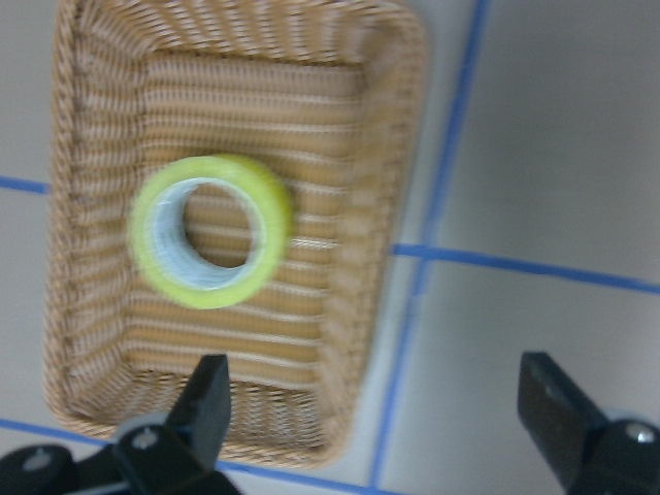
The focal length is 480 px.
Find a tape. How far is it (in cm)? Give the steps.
Pixel: (200, 284)
Edges: (129, 232), (290, 232)
Size in the image = 290 - 129 = 161 px
True size: about 12.3 cm
Depth = focal length * true size / size in the image = 480 * 12.3 / 161 = 36.7 cm
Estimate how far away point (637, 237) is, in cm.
39.8
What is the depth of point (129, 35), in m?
0.354
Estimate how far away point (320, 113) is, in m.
0.382
